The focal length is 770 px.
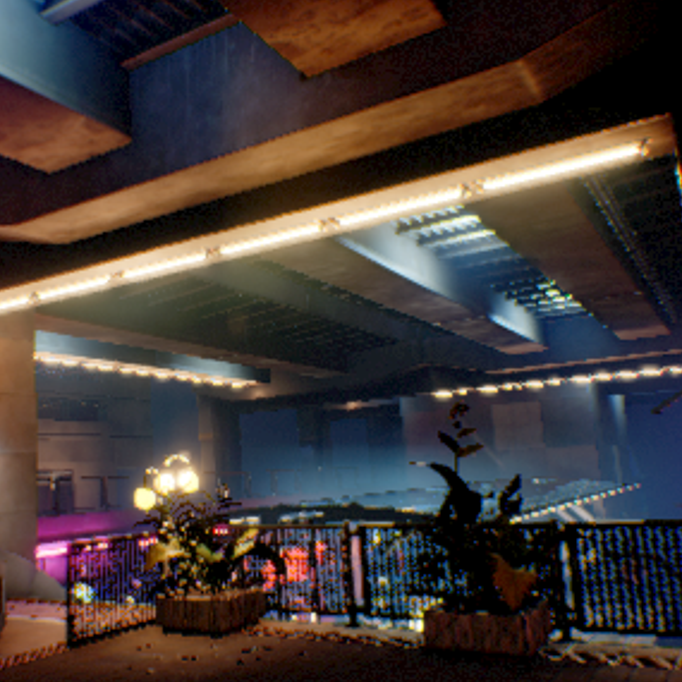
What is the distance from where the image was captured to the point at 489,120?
455 inches

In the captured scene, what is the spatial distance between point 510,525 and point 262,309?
26481mm

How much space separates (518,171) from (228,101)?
450 cm

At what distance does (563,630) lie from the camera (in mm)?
8644

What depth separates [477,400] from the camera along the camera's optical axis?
53.0 meters

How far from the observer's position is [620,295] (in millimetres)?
29314

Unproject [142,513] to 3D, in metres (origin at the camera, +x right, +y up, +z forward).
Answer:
(-7.84, -6.73, 28.88)

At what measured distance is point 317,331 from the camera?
40.4 meters

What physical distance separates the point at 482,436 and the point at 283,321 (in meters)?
20.7

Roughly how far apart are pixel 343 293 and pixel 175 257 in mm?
17807

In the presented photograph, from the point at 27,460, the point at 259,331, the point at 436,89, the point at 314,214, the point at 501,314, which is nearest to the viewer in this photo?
the point at 436,89

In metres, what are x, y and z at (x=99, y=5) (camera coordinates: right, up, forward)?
(-3.81, 5.22, 11.60)

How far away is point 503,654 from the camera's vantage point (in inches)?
309

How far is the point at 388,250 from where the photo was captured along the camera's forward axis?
75.2 feet

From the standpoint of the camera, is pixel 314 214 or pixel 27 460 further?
pixel 27 460

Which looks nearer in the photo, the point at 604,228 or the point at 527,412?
the point at 604,228

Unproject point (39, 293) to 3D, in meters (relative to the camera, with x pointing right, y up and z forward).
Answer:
(-6.73, 1.06, 16.19)

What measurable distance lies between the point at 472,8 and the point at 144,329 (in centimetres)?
2168

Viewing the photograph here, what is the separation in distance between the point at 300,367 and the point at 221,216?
1127 inches

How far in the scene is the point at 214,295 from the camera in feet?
101

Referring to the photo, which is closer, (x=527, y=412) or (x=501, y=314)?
(x=501, y=314)

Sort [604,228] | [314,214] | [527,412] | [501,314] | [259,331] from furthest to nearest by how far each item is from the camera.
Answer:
[527,412] → [259,331] → [501,314] → [604,228] → [314,214]

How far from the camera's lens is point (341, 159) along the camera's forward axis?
1235cm
